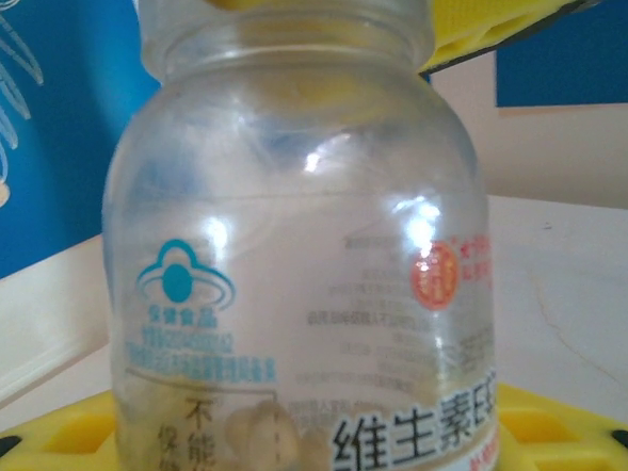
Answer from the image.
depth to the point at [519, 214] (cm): 60.2
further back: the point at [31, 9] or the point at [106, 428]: point at [31, 9]
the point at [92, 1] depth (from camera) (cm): 46.6
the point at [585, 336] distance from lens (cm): 37.7
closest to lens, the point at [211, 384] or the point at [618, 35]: point at [211, 384]
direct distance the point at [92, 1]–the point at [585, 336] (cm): 61.7
